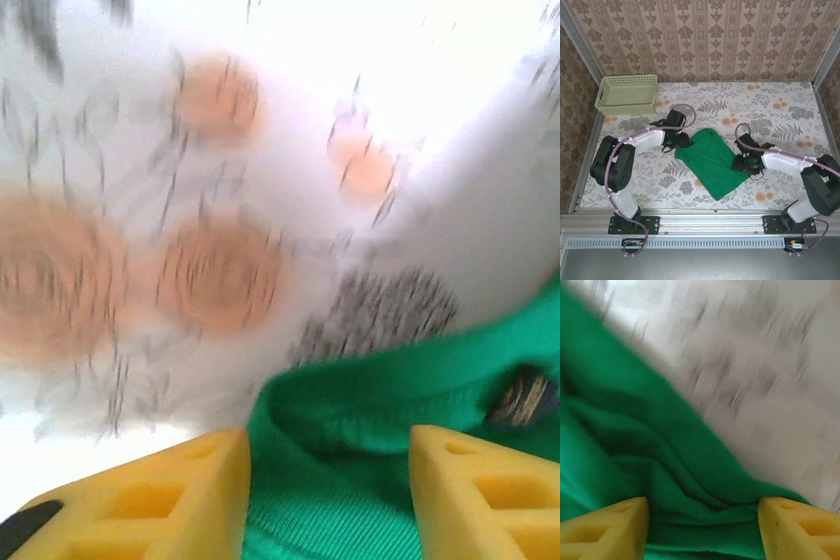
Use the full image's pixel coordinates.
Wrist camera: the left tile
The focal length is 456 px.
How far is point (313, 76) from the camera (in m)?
0.106
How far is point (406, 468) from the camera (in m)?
0.114
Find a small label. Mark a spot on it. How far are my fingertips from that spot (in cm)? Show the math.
Where the fingertips would meet: pixel (330, 447), depth ~ 9.4 cm
Small label: pixel (522, 397), depth ~ 11.8 cm
Forward = object depth - fingertip depth = 11.8 - 9.4 = 2.4 cm
Right of the fingertips ~ 5.1 cm
Down from the fingertips ~ -0.4 cm
Distance = sqrt(forward**2 + right**2 + down**2) = sqrt(2.4**2 + 5.1**2 + (-0.4)**2) = 5.7 cm
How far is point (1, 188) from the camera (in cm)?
9.7
